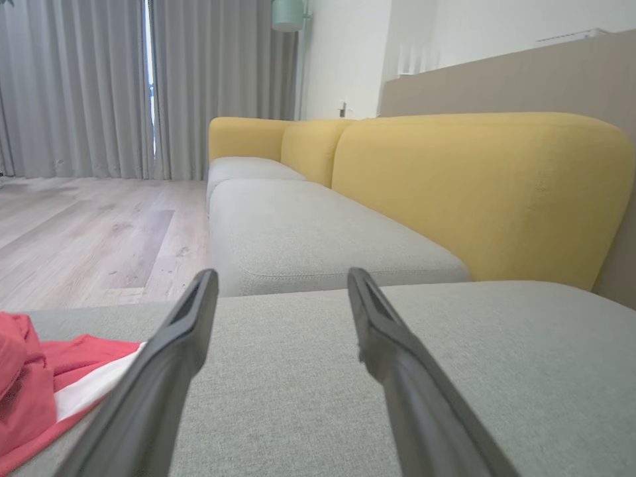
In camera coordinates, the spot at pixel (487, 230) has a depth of 0.79 m.
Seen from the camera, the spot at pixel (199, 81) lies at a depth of 3.17 m.
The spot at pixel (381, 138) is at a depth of 1.27 m.
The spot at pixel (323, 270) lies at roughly 0.64 m from the camera.
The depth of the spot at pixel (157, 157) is 3.24 m.
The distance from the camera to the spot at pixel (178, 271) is 1.29 m.
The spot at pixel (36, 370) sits 0.21 m from the camera.
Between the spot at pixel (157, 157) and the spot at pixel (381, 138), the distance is 2.79 m.
